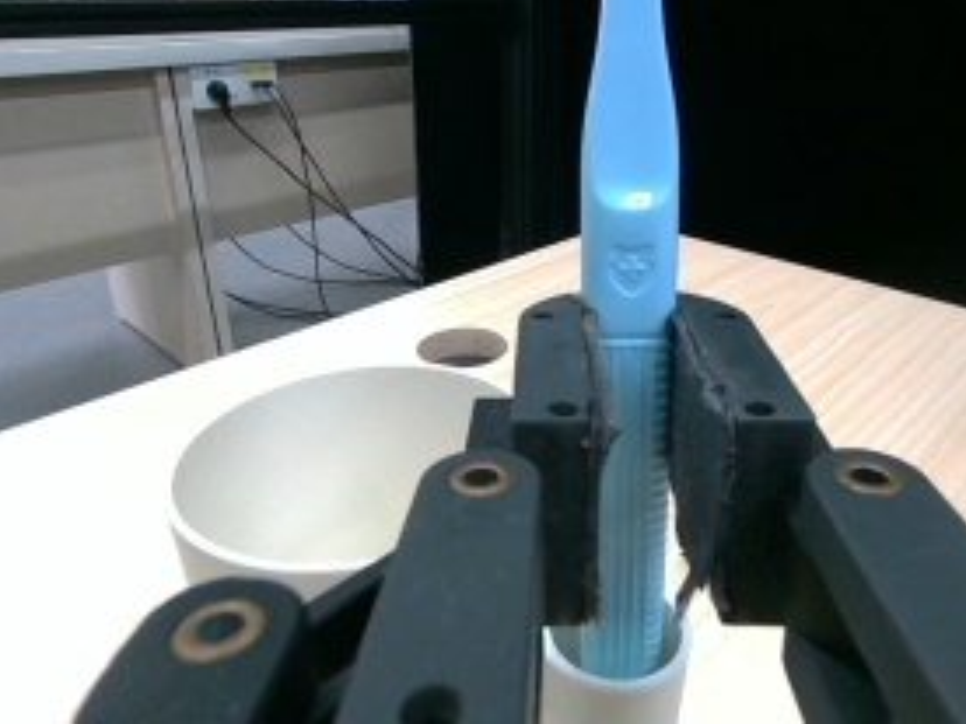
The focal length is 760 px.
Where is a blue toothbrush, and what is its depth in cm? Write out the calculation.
Pixel: (631, 141)
Opposite edges: (582, 281), (677, 281)
Size in the image = 677 − 582 = 95 px
Actual size ≈ 1.2 cm
Depth = focal length × actual size ÷ size in the image = 760 × 1.2 ÷ 95 = 9.6 cm
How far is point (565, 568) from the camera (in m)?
0.08
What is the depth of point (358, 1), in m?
1.11
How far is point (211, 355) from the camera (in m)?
1.64
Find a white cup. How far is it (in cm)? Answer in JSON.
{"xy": [295, 477], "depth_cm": 18.7}
